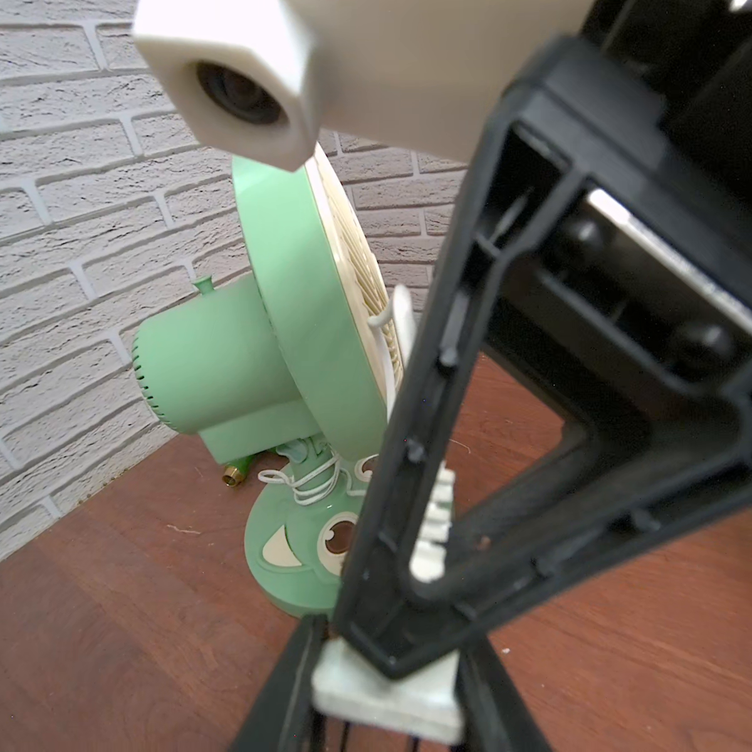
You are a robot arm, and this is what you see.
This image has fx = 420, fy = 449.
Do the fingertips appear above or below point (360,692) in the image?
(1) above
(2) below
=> (1)
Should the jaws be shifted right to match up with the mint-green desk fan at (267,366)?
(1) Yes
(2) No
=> (2)
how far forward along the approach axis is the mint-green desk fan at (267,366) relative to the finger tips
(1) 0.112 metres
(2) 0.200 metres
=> (2)
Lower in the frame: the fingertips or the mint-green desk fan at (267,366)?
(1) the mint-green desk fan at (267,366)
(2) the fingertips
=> (2)
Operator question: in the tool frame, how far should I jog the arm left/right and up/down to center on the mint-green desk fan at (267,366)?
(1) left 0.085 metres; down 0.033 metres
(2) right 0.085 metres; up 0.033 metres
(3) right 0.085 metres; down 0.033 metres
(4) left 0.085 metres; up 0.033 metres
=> (1)
